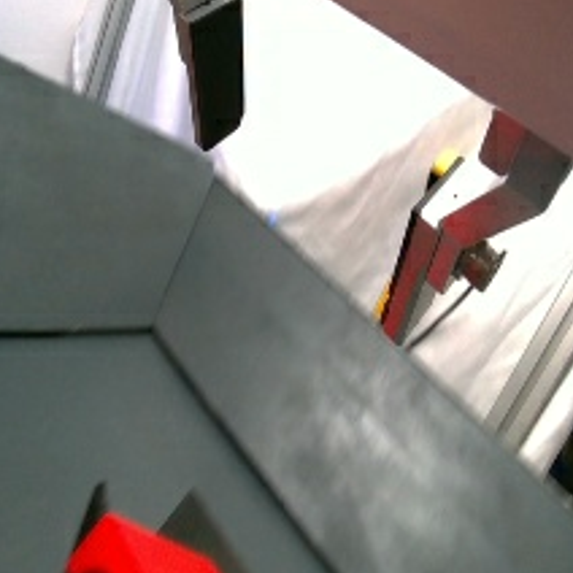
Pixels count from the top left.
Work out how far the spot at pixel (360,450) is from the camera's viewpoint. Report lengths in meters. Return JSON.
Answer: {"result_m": 0.453}
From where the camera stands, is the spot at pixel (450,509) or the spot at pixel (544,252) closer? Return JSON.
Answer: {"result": "spot at pixel (450,509)"}
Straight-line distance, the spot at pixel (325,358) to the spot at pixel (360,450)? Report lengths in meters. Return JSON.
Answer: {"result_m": 0.092}
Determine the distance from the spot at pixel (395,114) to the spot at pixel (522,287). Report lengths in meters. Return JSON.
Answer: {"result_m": 0.242}
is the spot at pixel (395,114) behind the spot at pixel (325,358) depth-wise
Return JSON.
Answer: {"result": true}
